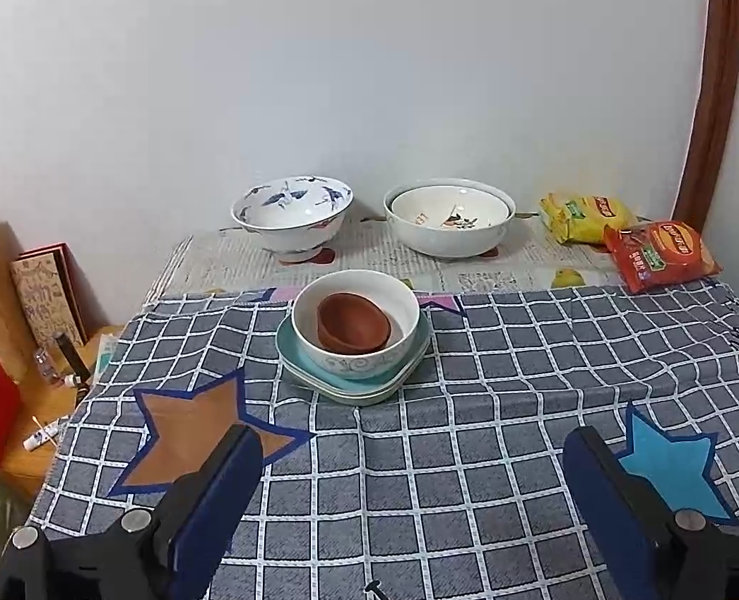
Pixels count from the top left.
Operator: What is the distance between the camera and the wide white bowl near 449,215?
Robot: roughly 704 mm
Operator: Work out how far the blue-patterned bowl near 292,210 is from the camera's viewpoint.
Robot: roughly 698 mm
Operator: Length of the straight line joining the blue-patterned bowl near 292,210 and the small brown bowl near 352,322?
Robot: roughly 328 mm
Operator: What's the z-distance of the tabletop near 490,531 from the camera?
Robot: roughly 299 mm
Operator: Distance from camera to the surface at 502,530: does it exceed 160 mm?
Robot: yep
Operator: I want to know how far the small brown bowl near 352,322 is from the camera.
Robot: roughly 441 mm
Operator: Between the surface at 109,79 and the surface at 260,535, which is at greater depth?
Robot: the surface at 109,79
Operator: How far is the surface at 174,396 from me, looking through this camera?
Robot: roughly 395 mm
